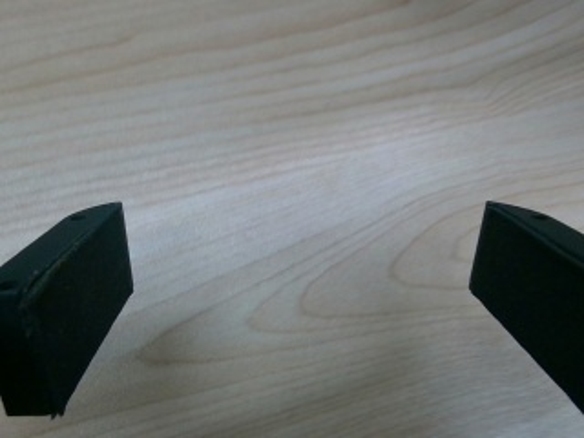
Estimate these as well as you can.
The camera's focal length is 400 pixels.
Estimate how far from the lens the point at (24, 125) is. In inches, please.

I'd estimate 6.0 in.

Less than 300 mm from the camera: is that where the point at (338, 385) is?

Yep.

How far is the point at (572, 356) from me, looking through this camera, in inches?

It's about 2.9 in away.

